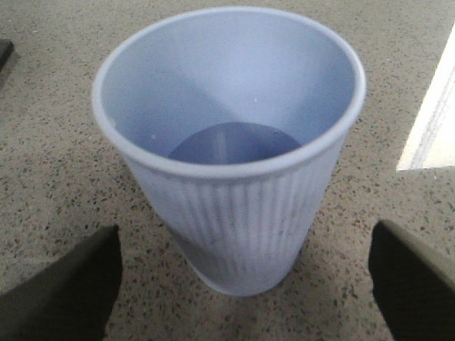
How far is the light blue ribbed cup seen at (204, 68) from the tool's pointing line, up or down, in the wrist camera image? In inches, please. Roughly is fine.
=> up by 2 in
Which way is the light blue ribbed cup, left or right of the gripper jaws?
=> left
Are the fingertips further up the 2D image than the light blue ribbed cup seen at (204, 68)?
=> no
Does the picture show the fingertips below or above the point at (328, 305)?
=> above
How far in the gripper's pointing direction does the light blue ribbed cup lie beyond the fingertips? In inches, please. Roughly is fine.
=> approx. 2 in
